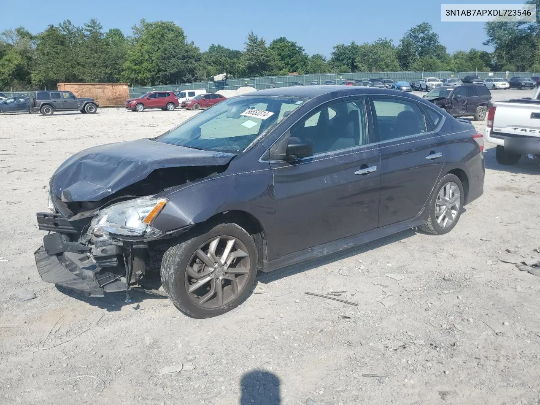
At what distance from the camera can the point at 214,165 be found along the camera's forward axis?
3820 millimetres

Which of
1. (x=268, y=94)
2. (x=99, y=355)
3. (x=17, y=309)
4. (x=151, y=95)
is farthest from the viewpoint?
(x=151, y=95)

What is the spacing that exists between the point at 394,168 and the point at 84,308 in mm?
3268

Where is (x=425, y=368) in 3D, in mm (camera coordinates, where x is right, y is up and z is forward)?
(1055, -1121, 3232)

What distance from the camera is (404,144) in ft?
16.8

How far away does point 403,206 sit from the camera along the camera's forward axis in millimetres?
5156

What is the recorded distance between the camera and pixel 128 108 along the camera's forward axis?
38344 mm

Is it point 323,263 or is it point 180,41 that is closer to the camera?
point 323,263

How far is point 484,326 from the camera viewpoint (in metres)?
3.77

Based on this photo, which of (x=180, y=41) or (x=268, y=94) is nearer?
(x=268, y=94)

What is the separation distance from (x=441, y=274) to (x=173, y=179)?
2827mm

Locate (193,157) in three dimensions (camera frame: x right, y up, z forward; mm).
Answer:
(-617, 367, 3865)

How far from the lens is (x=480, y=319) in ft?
12.7

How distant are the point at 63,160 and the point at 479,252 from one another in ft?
31.8

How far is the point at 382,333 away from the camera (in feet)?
12.1

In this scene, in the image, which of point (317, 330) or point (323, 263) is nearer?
point (317, 330)

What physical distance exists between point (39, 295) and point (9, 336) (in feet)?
2.38

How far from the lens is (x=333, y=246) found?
4551 millimetres

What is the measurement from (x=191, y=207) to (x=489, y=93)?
2130 centimetres

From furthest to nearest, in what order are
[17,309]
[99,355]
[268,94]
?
[268,94], [17,309], [99,355]

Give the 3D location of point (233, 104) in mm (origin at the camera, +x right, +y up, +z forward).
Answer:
(-388, 1039, 5078)

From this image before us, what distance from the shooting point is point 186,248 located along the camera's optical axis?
362cm

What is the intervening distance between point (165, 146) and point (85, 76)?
70570 mm
